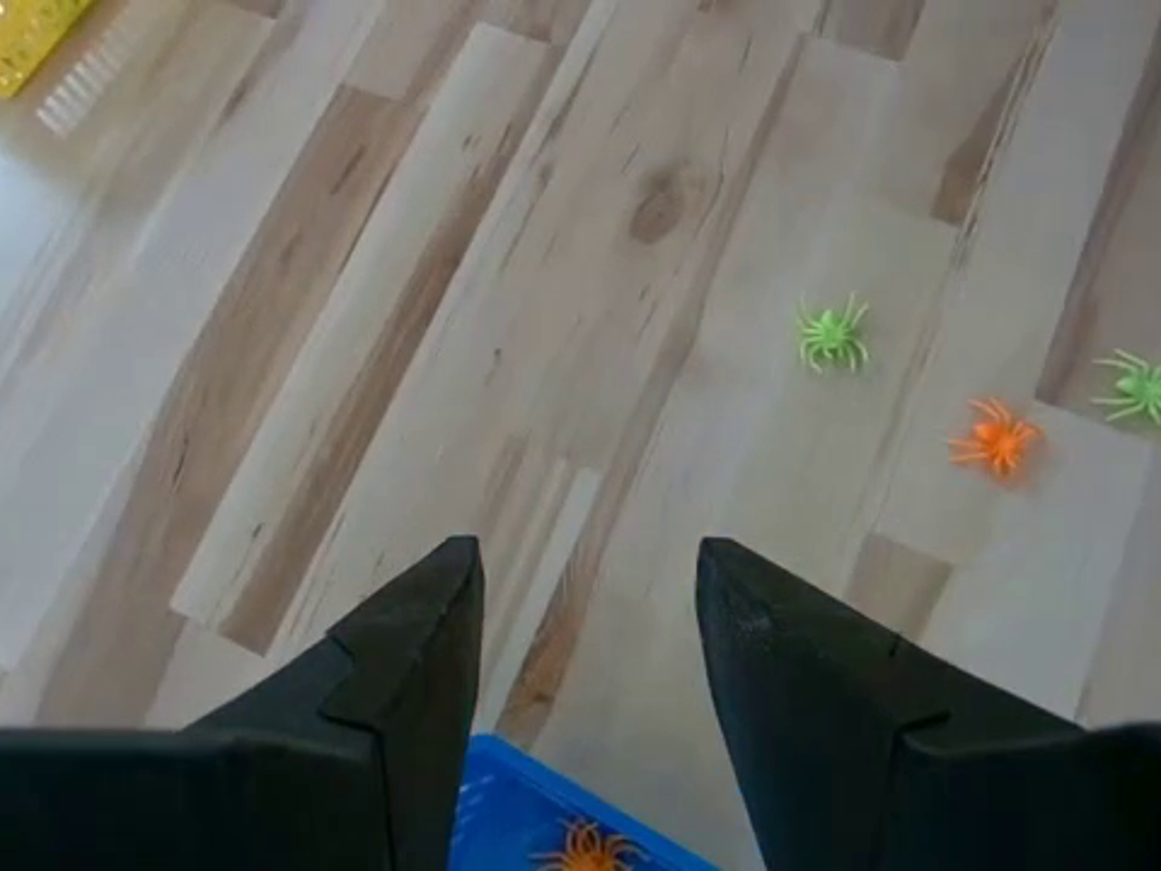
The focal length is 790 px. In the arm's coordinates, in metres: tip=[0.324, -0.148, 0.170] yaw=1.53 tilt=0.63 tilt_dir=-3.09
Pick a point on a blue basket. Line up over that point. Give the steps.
Blue basket: pixel (513, 835)
Where the gripper would land: (594, 633)
Gap right in the picture ≈ -0.029 m
Gap up in the picture ≈ -0.067 m
Picture right, in the arm's axes = (cos(yaw), sin(yaw)) = (cos(1.53), sin(1.53)) = (0.041, 0.999)
Picture up, in the arm's axes = (-sin(yaw), cos(yaw)) = (-0.999, 0.041)
Move = gap right × picture right + gap up × picture up = -0.029 × (0.041, 0.999) + (-0.067) × (-0.999, 0.041) = (0.066, -0.032) m
New position = tip + move = (0.324, -0.148) + (0.066, -0.032) = (0.390, -0.180) m
Distance to move = √(0.066² + (-0.032)²) = 0.073 m
Lined up already (within 0.02 m)? 0.073 ≥ 0.02, so no
